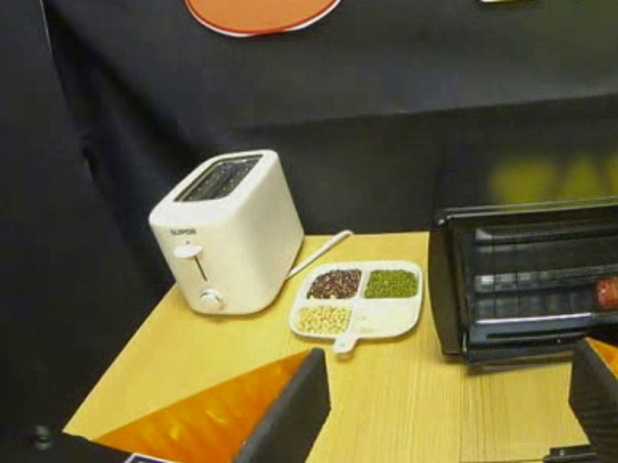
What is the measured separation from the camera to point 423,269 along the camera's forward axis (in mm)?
603

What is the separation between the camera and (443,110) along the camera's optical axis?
648 millimetres

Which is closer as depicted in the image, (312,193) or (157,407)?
(157,407)

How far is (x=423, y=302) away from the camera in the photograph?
549 millimetres

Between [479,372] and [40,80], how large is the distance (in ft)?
2.366

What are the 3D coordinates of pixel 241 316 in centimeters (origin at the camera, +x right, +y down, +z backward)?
(-8.2, 11.4, -59.3)

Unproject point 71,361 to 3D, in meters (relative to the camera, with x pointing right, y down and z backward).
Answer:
(-0.404, 0.254, -0.756)

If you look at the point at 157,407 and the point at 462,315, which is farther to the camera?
the point at 157,407

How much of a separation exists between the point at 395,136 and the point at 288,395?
0.597m

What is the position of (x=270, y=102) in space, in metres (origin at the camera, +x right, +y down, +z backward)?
(-0.059, -0.200, -0.695)

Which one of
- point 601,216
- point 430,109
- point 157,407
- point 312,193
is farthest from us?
point 312,193

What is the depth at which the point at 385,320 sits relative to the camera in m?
0.521

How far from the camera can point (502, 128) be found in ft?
2.101

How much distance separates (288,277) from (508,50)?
44.4 cm

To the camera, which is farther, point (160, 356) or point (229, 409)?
point (160, 356)

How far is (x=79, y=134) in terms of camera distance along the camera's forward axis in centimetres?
73.8

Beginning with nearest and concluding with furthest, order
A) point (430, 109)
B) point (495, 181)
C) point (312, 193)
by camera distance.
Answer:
1. point (495, 181)
2. point (430, 109)
3. point (312, 193)

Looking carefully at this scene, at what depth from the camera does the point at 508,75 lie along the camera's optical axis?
1.998 feet

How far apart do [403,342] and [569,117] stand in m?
0.414

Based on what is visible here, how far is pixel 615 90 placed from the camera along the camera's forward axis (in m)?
0.576

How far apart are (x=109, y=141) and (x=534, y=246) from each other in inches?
25.50

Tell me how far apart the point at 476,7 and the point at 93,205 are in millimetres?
668

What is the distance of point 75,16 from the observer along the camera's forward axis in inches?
26.28
